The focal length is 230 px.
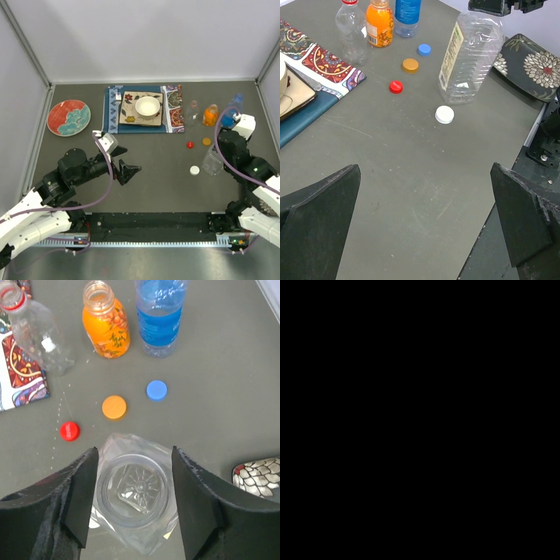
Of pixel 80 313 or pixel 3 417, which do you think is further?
pixel 80 313

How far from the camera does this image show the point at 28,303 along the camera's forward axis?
266 millimetres

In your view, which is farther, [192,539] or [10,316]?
[10,316]

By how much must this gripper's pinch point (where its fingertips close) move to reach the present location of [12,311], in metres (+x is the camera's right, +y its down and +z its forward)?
(-0.141, -0.144, 0.107)

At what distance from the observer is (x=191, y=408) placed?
362 mm

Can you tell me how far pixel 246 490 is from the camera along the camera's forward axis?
0.311 metres

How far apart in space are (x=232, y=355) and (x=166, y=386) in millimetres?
126

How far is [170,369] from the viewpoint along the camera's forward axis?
381 millimetres

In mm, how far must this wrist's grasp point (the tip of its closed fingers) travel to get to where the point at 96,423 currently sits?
224

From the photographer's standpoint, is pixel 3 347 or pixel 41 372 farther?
pixel 3 347

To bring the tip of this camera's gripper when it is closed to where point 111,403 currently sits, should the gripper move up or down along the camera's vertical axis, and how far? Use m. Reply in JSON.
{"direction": "up", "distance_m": 0.046}

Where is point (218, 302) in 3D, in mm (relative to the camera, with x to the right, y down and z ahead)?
(142, -213, 412)

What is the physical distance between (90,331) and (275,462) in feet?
1.049

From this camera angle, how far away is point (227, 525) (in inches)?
2.36

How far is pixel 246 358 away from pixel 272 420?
0.361 feet

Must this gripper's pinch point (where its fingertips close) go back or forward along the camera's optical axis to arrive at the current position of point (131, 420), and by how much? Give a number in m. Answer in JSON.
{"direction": "forward", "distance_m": 0.212}

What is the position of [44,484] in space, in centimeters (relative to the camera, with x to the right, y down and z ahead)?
(-3.7, 2.5, 8.8)

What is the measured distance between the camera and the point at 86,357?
39.5 cm

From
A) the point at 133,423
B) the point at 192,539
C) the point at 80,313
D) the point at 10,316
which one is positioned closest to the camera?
the point at 192,539

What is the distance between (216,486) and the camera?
87 millimetres

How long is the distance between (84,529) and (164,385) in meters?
0.280

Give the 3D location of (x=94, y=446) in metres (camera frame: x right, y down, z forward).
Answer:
(-0.071, 0.040, 0.353)

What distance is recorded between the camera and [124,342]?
36.2 cm

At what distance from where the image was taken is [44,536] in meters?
0.064

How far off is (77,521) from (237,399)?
32.9 cm

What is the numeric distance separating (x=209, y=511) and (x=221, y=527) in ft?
0.035

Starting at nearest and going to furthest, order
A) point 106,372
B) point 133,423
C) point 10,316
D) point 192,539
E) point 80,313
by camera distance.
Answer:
point 192,539 → point 10,316 → point 133,423 → point 106,372 → point 80,313
